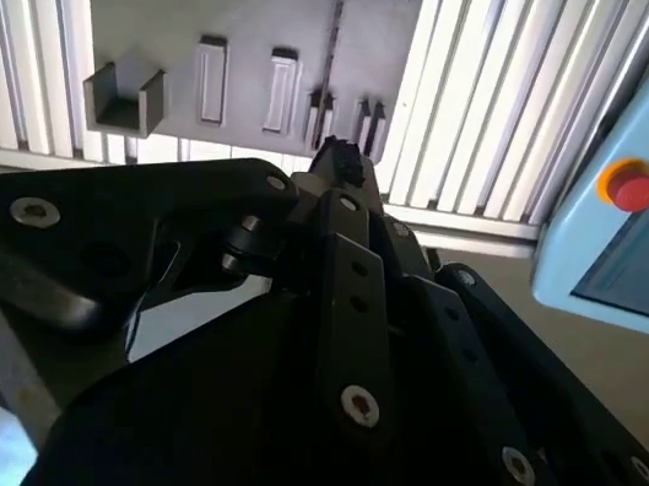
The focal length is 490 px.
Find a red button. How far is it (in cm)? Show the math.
Pixel: (633, 190)
Opposite edges: (616, 173), (648, 205)
Size in pixels = √((648 - 616)² + (205 - 173)²) = 45 px
True size ≈ 3.0 cm
Distance = focal length × true size / size in pixels = 490 × 3.0 / 45 = 32.7 cm
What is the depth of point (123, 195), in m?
0.084
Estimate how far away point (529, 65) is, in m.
0.336
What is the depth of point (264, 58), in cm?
32.1
